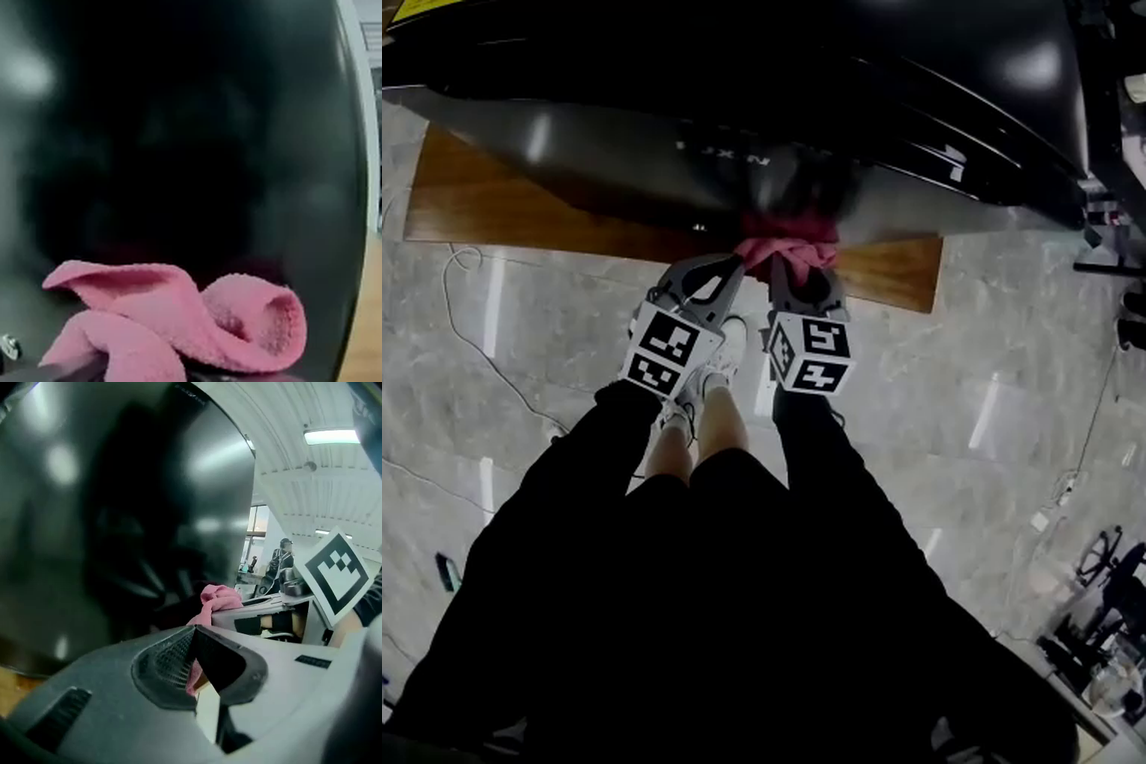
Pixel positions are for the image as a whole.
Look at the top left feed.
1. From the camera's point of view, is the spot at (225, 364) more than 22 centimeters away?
no
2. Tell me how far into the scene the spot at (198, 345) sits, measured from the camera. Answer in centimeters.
I'd say 8.9 centimeters.
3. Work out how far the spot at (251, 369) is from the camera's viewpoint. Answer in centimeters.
About 8.7 centimeters from the camera.
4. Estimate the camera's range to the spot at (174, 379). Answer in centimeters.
Somewhere near 7.7 centimeters.
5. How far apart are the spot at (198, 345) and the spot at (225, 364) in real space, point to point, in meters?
I'd say 0.015 meters.
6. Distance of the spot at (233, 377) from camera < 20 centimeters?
yes
